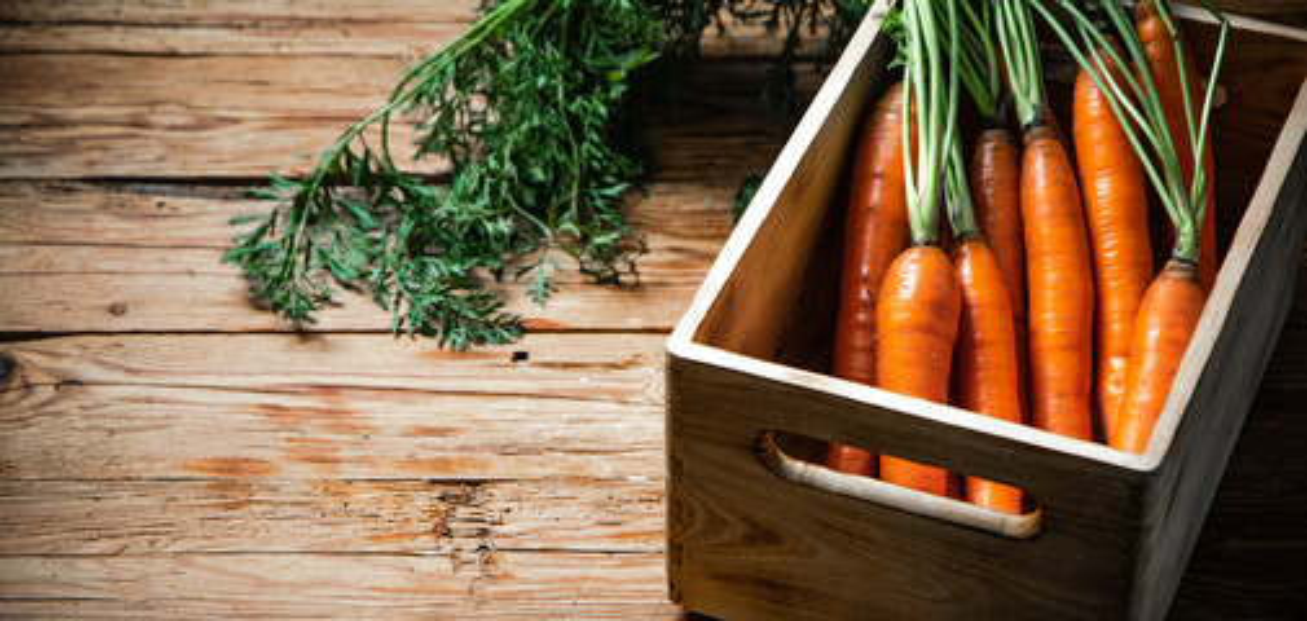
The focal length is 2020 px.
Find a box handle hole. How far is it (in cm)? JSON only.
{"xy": [894, 495], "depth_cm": 63.6}
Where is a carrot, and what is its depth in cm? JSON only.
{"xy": [868, 254], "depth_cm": 74.7}
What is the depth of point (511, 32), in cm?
88.9
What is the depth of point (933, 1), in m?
0.758
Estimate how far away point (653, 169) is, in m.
0.918
